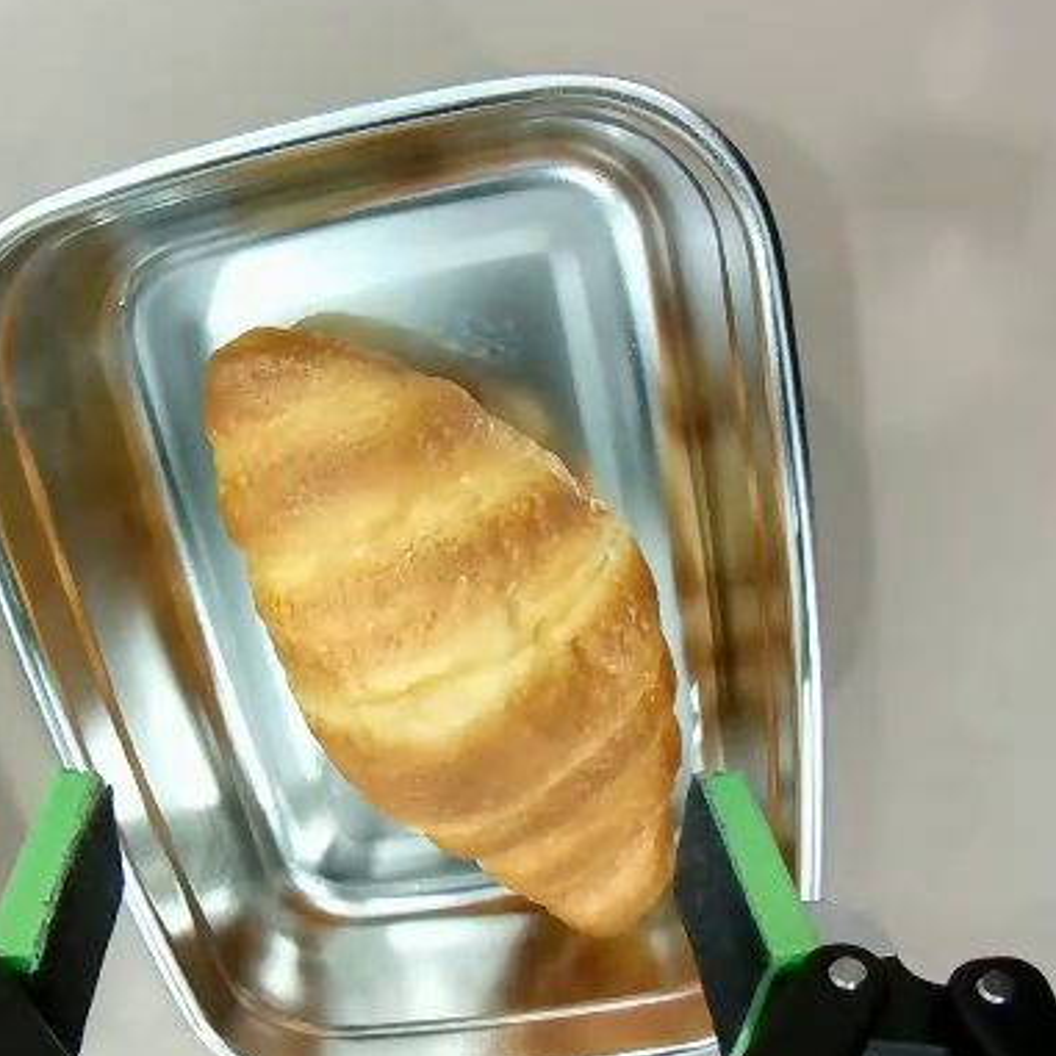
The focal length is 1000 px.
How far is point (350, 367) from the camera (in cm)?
16.9
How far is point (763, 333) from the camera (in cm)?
13.2
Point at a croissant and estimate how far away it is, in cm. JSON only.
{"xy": [450, 619], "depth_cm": 15.9}
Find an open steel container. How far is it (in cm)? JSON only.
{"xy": [37, 383], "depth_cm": 16.4}
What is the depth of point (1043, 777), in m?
0.211
